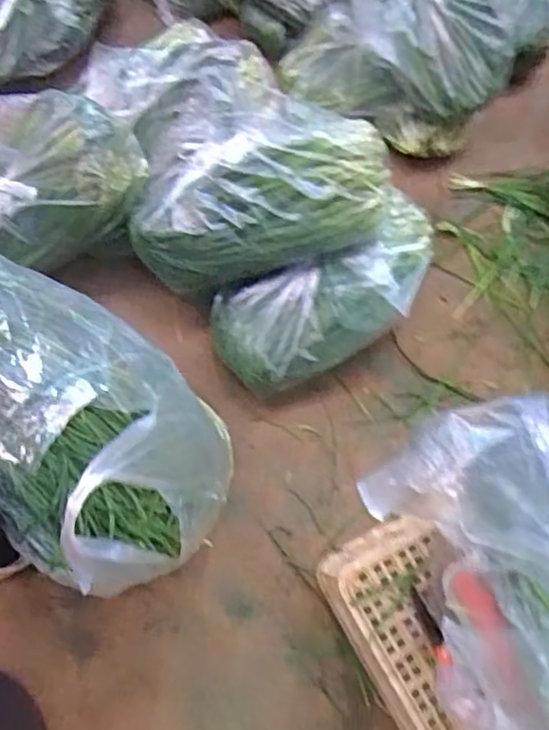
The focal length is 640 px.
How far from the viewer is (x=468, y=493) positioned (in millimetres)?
882

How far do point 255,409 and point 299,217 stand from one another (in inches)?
14.22

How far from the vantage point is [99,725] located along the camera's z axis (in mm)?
1029

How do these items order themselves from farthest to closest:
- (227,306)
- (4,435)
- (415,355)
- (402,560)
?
(415,355) → (227,306) → (402,560) → (4,435)

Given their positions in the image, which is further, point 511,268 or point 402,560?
point 511,268

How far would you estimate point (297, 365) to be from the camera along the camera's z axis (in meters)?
1.13

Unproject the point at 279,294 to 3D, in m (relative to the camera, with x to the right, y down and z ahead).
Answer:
(0.004, -0.123, 1.138)

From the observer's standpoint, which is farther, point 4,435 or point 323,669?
point 323,669

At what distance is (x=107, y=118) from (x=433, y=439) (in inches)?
28.32

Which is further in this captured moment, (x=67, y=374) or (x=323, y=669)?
(x=323, y=669)

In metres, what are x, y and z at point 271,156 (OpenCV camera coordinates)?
(-0.010, -0.344, 1.074)

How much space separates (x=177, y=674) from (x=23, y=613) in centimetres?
29.3

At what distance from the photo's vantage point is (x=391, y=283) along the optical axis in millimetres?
1131

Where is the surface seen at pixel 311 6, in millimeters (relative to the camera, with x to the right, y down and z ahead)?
(63, -682, 1255)

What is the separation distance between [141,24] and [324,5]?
1.324 ft

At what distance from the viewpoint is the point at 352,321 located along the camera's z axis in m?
1.12

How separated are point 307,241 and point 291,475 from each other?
427 millimetres

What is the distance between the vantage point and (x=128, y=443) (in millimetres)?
624

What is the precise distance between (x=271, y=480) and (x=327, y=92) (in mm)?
773

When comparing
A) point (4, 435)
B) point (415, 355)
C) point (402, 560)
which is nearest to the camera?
point (4, 435)

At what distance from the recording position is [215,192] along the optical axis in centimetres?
105.9

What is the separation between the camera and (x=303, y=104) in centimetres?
114.4

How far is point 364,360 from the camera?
49.84 inches
